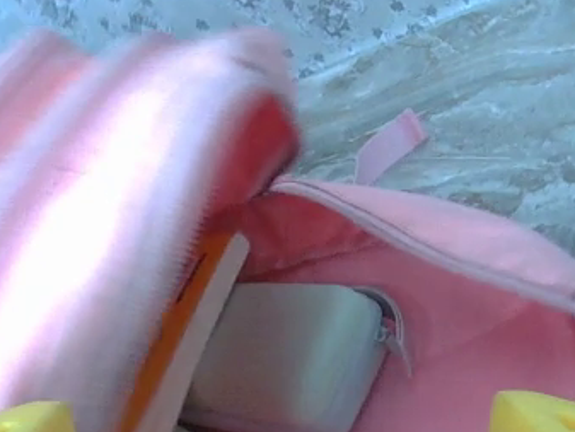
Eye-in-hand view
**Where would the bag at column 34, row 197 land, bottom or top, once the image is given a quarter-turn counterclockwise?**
Bottom

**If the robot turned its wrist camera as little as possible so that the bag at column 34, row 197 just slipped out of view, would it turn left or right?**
Right

